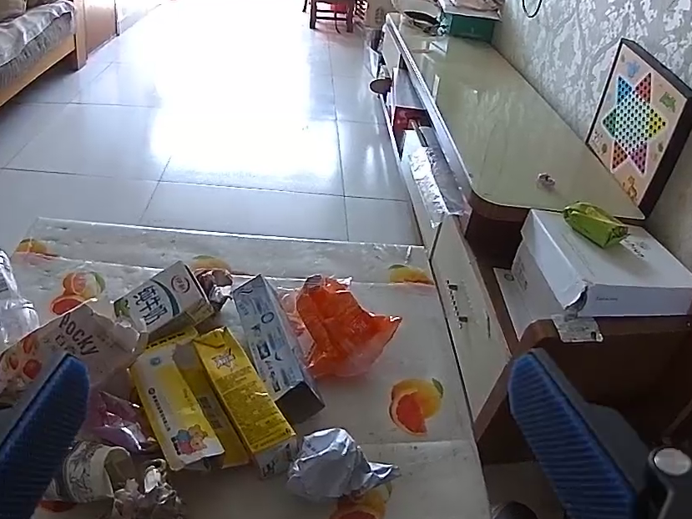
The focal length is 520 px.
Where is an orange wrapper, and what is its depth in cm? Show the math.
Position in the image: (346, 335)
Opposite edges: (296, 309), (376, 359)
Size in pixels = √((376 − 296)² + (359 − 309)²) = 94 px
Real size ≈ 9.4 cm
Distance from the camera = focal length × real size ÷ size in pixels = 520 × 9.4 ÷ 94 = 52.0 cm
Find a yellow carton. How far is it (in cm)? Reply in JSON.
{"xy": [179, 425], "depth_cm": 37.4}
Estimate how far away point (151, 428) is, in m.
0.38
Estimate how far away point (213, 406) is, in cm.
40.5
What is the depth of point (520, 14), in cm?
163.7
